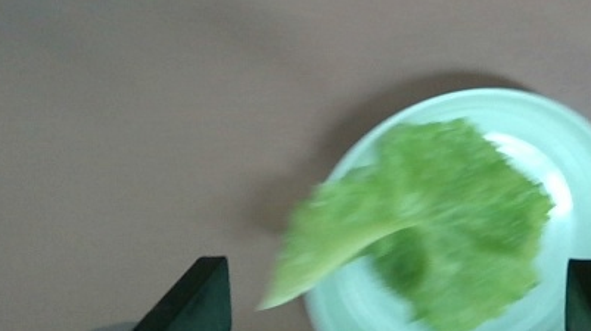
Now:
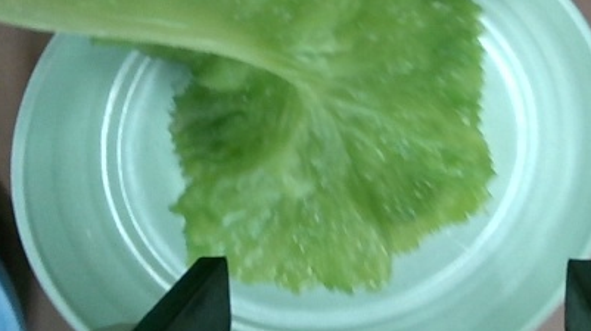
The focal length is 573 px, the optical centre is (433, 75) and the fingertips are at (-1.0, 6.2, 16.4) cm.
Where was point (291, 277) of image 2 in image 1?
[490, 311]
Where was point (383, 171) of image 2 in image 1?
[487, 226]
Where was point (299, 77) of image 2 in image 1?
[411, 221]
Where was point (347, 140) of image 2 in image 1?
[456, 228]
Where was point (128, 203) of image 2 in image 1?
out of view
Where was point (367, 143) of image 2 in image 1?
[466, 222]
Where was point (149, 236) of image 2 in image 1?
out of view
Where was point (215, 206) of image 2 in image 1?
[423, 305]
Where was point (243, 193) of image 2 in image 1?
[431, 290]
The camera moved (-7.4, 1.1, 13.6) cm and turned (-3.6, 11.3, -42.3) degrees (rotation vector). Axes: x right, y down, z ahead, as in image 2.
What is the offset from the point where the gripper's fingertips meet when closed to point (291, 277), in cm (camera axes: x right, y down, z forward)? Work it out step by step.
In image 1: (490, 311)
Lens distortion: small
Corrected for the turn = (490, 311) rotated by (3.6, -11.3, 42.3) degrees = (224, 216)
Parallax in x = 224 - 291 = -67 px
Pixels from centre = 224 - 433 = -209 px
Depth = (focal length · move right - pixels from centre · move ahead) / parallax = (573 · (-7.4) - (-209) · 13.6) / (-67) = (-4240.2 - (-2842.4)) / (-67) = -1397.8 / (-67) = 20.9 cm
Right of the camera = (x - centre x) · depth / focal length = (291 - 433) · 20.9 / 573 = -5.2 cm
Down from the camera = (y - centre y) · depth / focal length = (277 - 75) · 20.9 / 573 = 7.4 cm
Offset = (right, down, depth) - fingertips = (-5.2, 7.4, 20.9) - (-1.0, 6.2, 16.4) = (-4.2, 1.2, 4.5) cm
Between the fingers? no
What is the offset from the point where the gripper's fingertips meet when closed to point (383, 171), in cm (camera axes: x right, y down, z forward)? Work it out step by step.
In image 1: (487, 226)
Lens distortion: small
Corrected for the turn = (487, 226) rotated by (3.6, -11.3, 42.3) degrees = (280, 150)
Parallax in x = 280 - 383 = -103 px
Pixels from centre = 280 - 433 = -153 px
Depth = (focal length · move right - pixels from centre · move ahead) / parallax = (573 · (-7.4) - (-153) · 13.6) / (-103) = (-4240.2 - (-2080.8)) / (-103) = -2159.4 / (-103) = 21.0 cm
Right of the camera = (x - centre x) · depth / focal length = (383 - 433) · 21.0 / 573 = -1.8 cm
Down from the camera = (y - centre y) · depth / focal length = (171 - 75) · 21.0 / 573 = 3.5 cm
Offset = (right, down, depth) - fingertips = (-1.8, 3.5, 21.0) - (-1.0, 6.2, 16.4) = (-0.8, -2.7, 4.6) cm
Between the fingers? no
